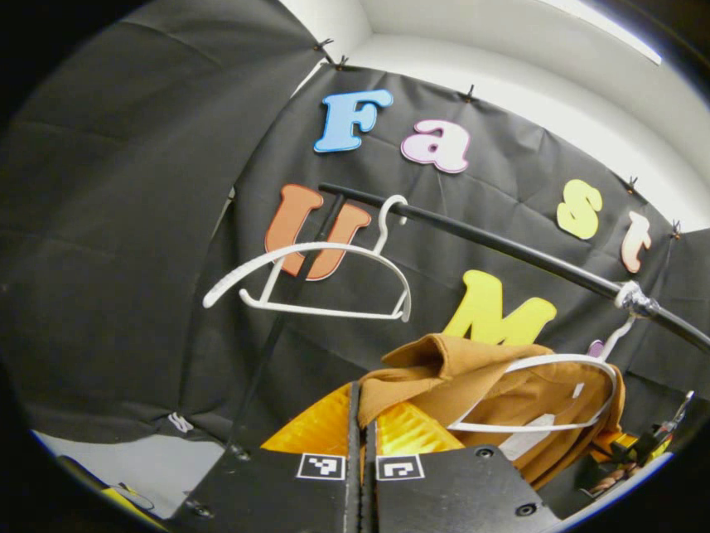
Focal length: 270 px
Question: How distant is the black rail at pixel (516, 251) from the spot at (430, 222)? Answer in cm. Answer in a sentence.
Answer: That's roughly 10.5 centimeters.

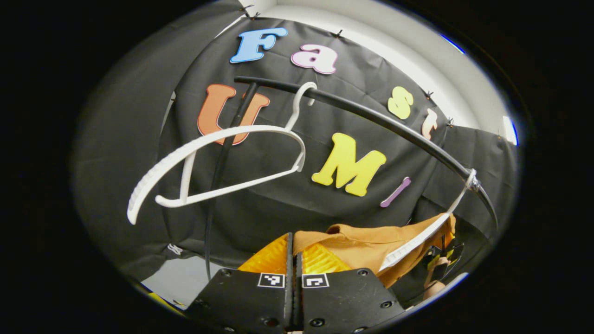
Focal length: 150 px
Question: How distant is the black upright post at pixel (222, 153) from the spot at (270, 205)? Answer in cm. Answer in a sentence.
Answer: That's roughly 48.3 centimeters.

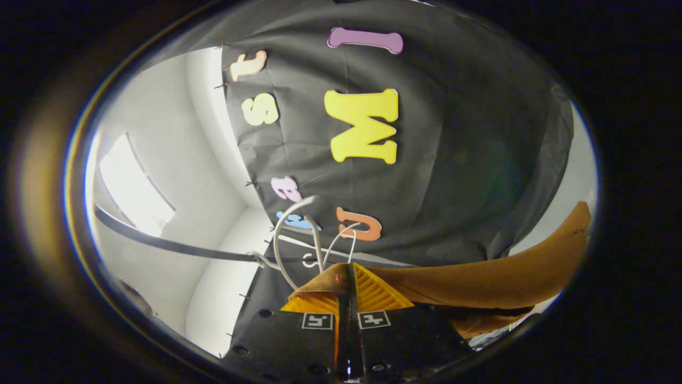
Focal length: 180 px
Question: How distant is the spot at (437, 113) from the spot at (235, 173)? Answer in cm. Answer in a sentence.
Answer: That's roughly 196.5 centimeters.

